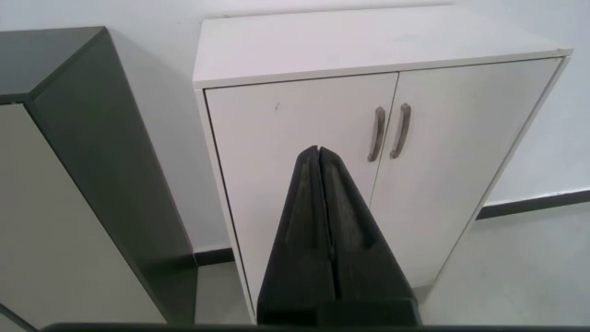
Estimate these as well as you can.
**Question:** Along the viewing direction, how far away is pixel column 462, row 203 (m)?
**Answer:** 0.594

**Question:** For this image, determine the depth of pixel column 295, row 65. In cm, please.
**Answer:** 36.5

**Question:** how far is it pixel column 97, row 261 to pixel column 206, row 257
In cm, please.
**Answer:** 50.3

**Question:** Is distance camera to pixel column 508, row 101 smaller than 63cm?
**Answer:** yes

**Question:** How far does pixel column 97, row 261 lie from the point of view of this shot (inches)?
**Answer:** 20.2

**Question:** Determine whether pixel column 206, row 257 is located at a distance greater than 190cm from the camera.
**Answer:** no

